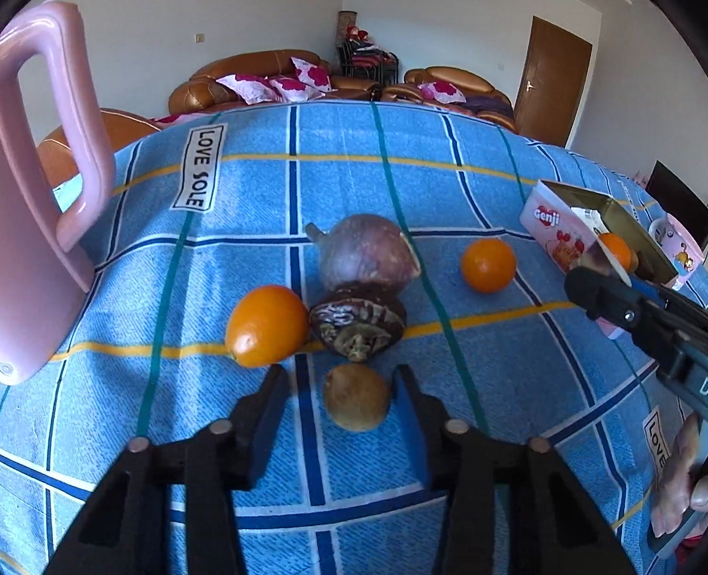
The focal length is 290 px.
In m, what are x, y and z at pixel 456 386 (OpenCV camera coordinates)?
(0.050, 0.047, 0.127)

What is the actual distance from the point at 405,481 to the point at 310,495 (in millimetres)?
38

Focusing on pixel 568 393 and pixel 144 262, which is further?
pixel 144 262

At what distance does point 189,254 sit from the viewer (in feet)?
0.524

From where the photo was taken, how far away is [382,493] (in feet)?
0.300

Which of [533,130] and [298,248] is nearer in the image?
[298,248]

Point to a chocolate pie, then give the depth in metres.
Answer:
(356, 321), 0.113 metres

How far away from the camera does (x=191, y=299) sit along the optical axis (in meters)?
0.141

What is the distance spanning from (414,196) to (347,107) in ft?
0.376

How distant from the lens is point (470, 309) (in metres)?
0.160

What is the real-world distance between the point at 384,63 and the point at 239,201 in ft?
12.672

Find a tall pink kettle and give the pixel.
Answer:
(32, 213)

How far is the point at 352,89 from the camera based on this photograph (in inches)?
98.33

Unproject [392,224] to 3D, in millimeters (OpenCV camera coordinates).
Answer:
(18, -30, 134)

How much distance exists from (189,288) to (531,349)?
20.0 cm

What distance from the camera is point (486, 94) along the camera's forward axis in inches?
103.28

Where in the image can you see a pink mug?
(685, 255)

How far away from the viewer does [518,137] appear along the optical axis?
0.920ft

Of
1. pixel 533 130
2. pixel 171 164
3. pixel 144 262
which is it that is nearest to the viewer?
pixel 144 262

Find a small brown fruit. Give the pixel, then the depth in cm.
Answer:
(356, 397), 10.0 cm

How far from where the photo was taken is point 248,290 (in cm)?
14.9

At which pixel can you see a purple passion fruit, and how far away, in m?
(365, 255), 0.124 m
